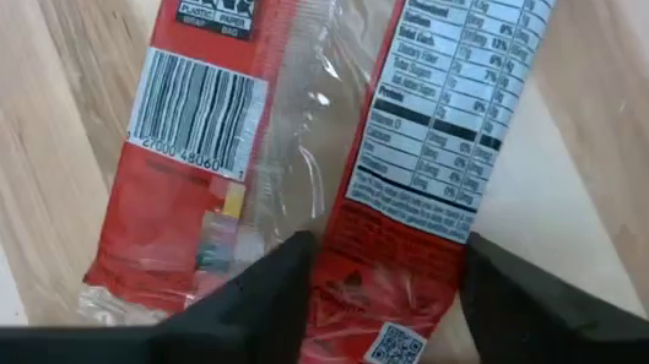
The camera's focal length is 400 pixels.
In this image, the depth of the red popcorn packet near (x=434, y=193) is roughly 9 centimetres.
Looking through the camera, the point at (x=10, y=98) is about 12 centimetres away.
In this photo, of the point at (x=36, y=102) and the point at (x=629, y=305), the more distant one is the point at (x=36, y=102).
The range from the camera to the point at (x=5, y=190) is 12 centimetres.
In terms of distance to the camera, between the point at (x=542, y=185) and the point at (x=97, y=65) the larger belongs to the point at (x=97, y=65).
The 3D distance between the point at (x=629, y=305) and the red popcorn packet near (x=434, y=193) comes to 5 centimetres.
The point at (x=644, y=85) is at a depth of 9 centimetres.
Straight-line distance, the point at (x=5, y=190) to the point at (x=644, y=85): 18 centimetres.
